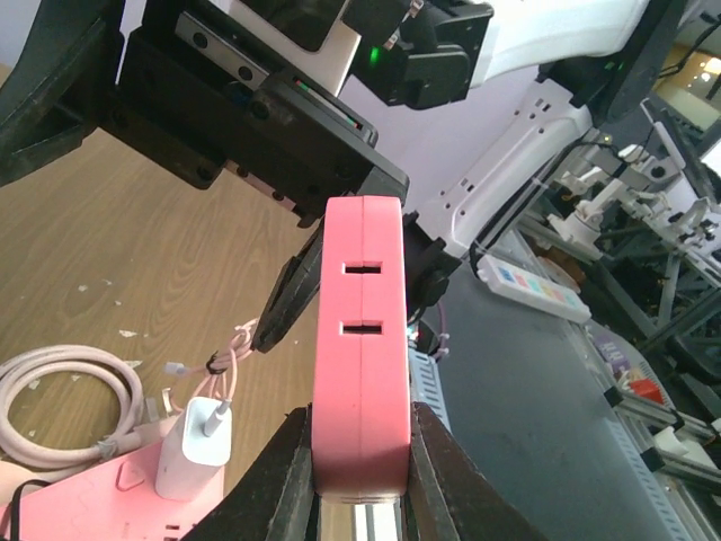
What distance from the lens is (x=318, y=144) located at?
0.573ft

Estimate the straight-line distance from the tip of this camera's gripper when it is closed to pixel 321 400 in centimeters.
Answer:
2.6

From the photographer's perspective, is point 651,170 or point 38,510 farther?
point 651,170

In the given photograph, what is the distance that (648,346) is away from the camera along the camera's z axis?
3.275 metres

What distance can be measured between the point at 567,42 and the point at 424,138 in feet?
1.364

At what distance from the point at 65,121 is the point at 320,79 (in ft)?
0.319

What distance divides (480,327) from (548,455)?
0.224 meters

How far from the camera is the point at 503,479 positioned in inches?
19.00

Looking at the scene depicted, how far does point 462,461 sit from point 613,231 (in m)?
4.213

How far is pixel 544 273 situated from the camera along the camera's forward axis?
107.8 cm

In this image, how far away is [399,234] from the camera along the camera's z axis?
90 mm

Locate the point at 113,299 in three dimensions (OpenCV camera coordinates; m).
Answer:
(-0.225, 0.022, 0.402)

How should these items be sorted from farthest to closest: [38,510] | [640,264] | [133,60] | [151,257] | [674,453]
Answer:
[640,264]
[674,453]
[151,257]
[38,510]
[133,60]

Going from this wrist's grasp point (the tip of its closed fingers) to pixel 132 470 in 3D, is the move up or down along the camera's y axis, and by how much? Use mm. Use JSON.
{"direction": "down", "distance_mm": 77}

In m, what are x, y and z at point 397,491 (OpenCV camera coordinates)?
(0.006, 0.036, 0.074)

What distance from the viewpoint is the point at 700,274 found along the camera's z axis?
128.21 inches

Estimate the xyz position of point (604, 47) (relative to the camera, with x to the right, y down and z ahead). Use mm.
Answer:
(209, -193, 371)

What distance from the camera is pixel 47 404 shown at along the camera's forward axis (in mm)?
309

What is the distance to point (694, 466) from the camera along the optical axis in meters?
0.689

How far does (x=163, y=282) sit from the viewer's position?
1.472ft

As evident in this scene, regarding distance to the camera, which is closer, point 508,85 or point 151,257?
point 151,257

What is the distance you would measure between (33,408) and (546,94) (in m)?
0.511

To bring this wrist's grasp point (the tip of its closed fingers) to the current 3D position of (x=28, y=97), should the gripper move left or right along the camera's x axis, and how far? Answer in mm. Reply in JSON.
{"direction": "left", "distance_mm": 95}

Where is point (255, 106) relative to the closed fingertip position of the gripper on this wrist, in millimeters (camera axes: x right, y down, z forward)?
(-41, -99, 75)

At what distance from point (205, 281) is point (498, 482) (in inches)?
15.17

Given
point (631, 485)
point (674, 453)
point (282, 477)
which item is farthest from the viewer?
point (674, 453)

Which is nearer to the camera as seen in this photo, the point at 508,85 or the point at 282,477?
the point at 282,477
